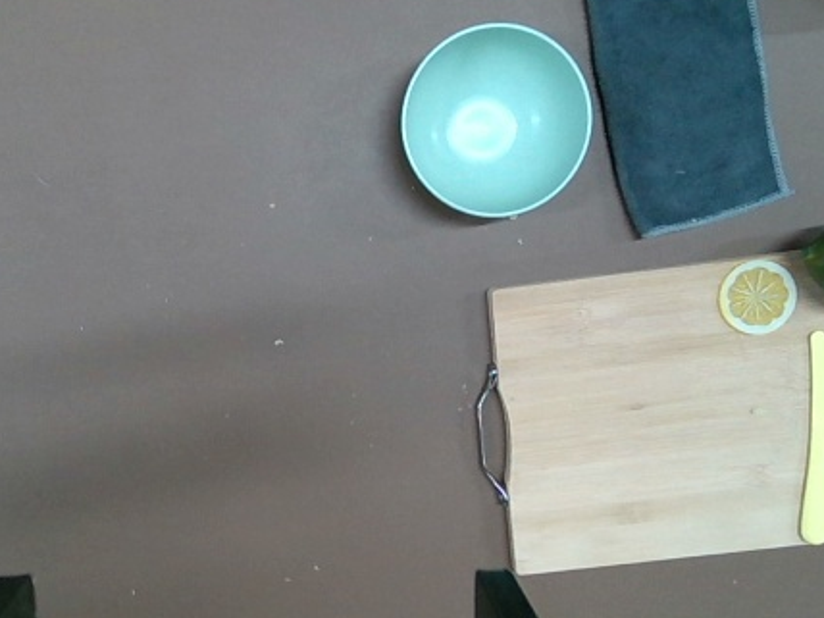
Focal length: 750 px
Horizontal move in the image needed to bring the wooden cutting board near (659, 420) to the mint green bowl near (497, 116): left.
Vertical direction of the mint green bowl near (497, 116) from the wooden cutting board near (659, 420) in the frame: up
